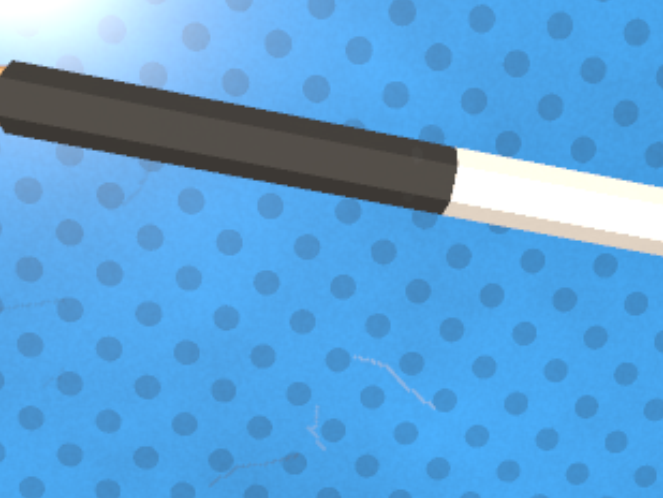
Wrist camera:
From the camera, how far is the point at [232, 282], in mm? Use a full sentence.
As far as I can tell, the point at [232, 282] is 126 mm from the camera.

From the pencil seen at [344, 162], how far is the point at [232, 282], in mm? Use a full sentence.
The point at [232, 282] lies at a distance from the pencil seen at [344, 162] of about 27 mm.

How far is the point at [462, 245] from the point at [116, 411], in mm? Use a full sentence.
A string stretched from the point at [462, 245] to the point at [116, 411] would measure 62 mm.

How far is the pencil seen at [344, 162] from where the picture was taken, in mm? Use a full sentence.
As far as I can tell, the pencil seen at [344, 162] is 115 mm from the camera.

